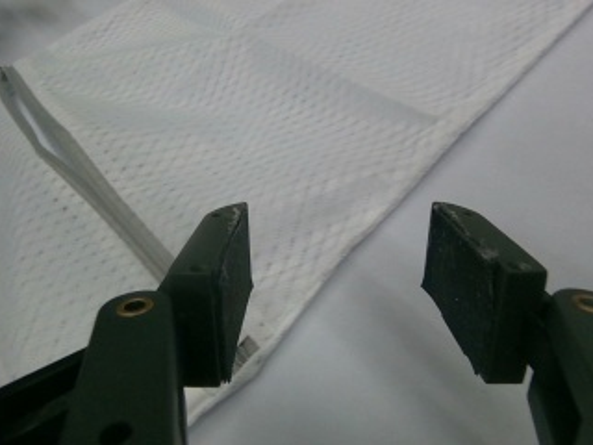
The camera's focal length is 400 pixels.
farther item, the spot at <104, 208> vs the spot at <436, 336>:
the spot at <104, 208>
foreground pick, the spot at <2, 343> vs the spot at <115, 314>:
the spot at <115, 314>
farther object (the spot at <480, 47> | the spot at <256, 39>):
the spot at <256, 39>
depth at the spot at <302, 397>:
13 centimeters
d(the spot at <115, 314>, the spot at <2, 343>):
15 centimeters
